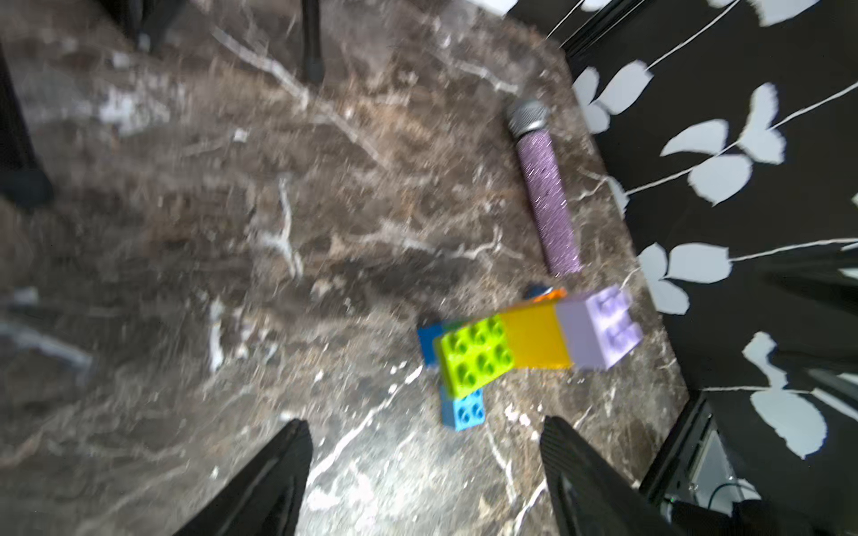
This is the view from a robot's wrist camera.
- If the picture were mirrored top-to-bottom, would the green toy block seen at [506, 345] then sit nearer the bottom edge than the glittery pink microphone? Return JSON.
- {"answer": "no"}
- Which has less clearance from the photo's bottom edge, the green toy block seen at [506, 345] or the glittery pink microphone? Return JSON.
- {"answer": "the green toy block"}
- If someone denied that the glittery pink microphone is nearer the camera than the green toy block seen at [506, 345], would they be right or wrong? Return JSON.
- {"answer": "right"}
